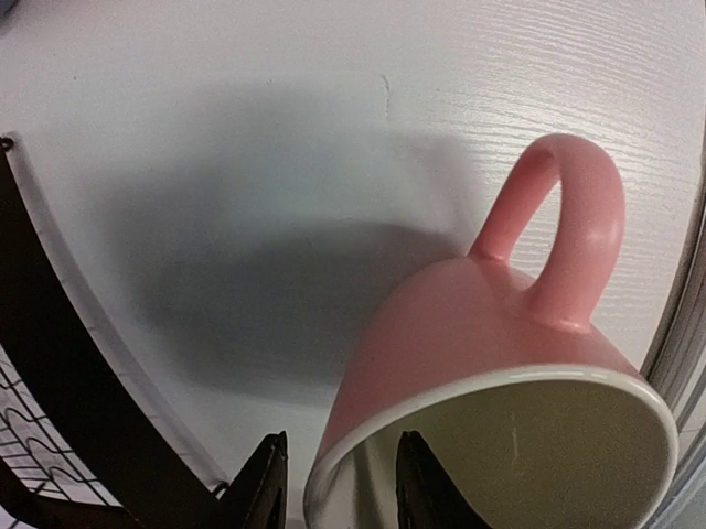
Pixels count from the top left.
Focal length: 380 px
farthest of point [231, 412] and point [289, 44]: point [231, 412]
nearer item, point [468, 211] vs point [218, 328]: point [468, 211]
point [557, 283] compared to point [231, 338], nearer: point [557, 283]
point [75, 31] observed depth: 13.6cm
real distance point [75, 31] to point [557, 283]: 22.9cm
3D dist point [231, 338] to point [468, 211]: 12.5cm
